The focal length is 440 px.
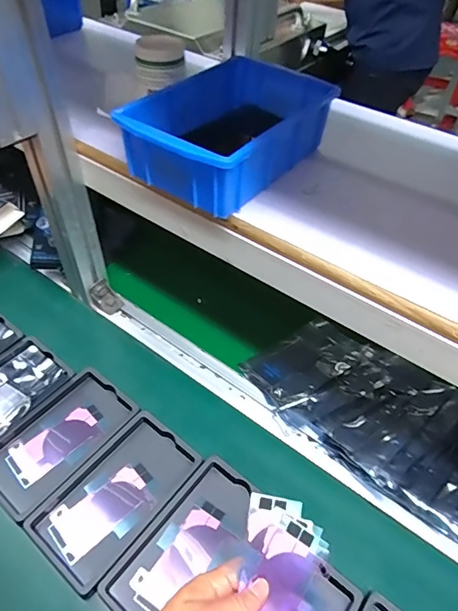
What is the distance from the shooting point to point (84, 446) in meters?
0.476

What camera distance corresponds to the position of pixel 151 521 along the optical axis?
42.0 centimetres

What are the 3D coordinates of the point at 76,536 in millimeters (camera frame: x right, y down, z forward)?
(-146, 222, 419)

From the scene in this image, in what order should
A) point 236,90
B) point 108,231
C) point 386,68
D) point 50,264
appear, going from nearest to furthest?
point 236,90
point 50,264
point 108,231
point 386,68

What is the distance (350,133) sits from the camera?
0.466 metres

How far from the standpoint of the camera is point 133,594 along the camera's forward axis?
390 mm

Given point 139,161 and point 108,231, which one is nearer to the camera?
point 139,161

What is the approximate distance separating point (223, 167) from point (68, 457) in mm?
342

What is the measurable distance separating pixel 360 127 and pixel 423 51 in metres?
1.084

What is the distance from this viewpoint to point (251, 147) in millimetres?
354

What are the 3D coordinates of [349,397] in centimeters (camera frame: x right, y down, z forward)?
(14.1, 10.8, 51.2)

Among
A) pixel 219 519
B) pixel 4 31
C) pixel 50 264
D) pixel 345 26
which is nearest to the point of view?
pixel 4 31

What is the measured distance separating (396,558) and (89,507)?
0.310m

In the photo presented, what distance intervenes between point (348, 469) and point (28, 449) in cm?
34.7

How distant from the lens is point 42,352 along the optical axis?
0.543m

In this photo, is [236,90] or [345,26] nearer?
[236,90]

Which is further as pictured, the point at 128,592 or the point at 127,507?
the point at 127,507

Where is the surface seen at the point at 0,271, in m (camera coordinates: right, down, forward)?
(-0.338, -0.050, 0.646)

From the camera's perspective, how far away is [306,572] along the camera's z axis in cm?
34.9

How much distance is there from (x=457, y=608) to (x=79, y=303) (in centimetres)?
55.7

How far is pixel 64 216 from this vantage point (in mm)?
512

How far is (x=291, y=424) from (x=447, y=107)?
2532 millimetres

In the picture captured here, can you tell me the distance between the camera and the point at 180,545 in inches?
16.42
